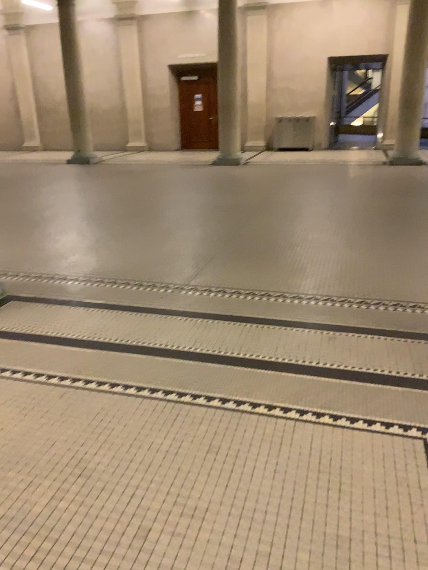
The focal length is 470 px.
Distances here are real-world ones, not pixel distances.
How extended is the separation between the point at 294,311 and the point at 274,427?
1.41 m

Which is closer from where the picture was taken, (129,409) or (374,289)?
(129,409)

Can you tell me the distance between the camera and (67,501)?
1.88 metres

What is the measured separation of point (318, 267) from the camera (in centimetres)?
441

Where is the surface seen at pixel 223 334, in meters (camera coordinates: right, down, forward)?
(0.07, 0.37, 3.22)

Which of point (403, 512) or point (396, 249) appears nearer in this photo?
point (403, 512)

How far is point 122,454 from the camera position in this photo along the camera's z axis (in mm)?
2123

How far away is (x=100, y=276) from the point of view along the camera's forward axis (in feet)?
14.2

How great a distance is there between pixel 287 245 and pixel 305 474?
326 cm

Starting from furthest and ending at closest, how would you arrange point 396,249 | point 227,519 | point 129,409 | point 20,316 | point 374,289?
point 396,249, point 374,289, point 20,316, point 129,409, point 227,519

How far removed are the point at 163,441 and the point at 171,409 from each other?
218 millimetres

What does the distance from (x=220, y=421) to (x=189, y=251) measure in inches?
109

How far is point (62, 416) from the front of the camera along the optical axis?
2395 mm

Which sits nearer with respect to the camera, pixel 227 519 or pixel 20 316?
pixel 227 519

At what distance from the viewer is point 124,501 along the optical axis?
1.87 metres

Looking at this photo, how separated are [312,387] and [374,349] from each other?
2.02 feet

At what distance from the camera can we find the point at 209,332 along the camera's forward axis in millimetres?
3252

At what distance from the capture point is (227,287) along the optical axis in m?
4.05

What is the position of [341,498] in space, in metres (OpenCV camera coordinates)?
(0.50, 0.86, 1.86)

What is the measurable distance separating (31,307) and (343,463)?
106 inches

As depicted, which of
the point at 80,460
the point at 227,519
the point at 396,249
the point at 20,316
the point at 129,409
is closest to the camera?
the point at 227,519

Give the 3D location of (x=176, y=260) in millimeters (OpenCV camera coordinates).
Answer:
(-364, -180, 4680)

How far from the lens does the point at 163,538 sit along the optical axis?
1.71m
